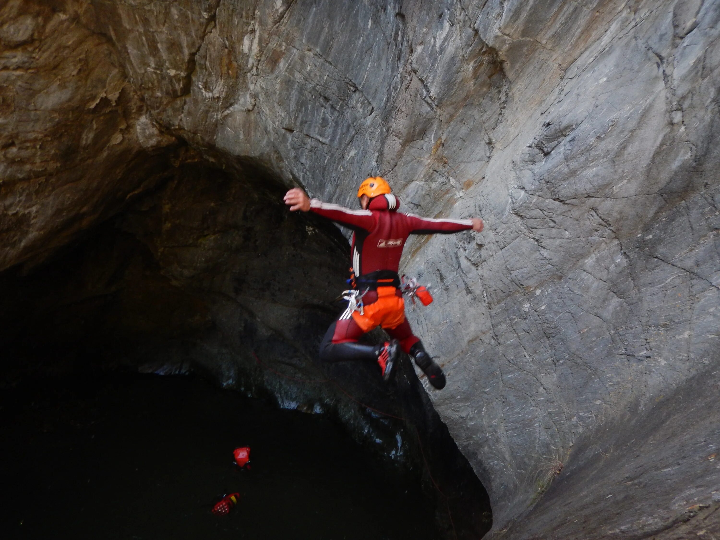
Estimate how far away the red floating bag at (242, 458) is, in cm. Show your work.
Edges: (241, 447), (241, 467)
Physical size ≈ 23.2 cm
Size in the image = 467 − 447 = 20 px
Focal length ≈ 550 px
Depth = focal length × physical size / size in the image = 550 × 23.2 / 20 = 638.0 cm
